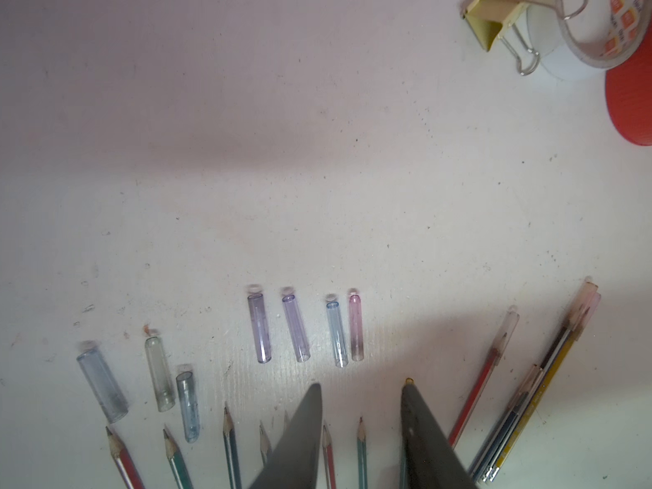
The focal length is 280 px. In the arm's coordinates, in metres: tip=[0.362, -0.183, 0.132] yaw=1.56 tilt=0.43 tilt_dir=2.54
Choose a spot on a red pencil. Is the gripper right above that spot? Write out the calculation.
Red pencil: at (121, 456)
Where the gripper would land: (322, 296)
Error right in the image ~ -0.140 m
Error up in the image ~ -0.097 m
Image right, in the arm's axes = (cos(yaw), sin(yaw)) = (cos(1.56), sin(1.56)) = (0.011, 1.000)
Image up, in the arm's axes = (-sin(yaw), cos(yaw)) = (-1.000, 0.011)
Move = error right * image right + error up * image up = -0.140 * (0.011, 1.000) + (-0.097) * (-1.000, 0.011) = (0.095, -0.141) m
Target = tip + move = (0.362, -0.183) + (0.095, -0.141) = (0.457, -0.324) m
Length of the move = sqrt(0.095**2 + (-0.141)**2) = 0.170 m
Lined up (within 0.02 m)? 0.170 >= 0.02, so no
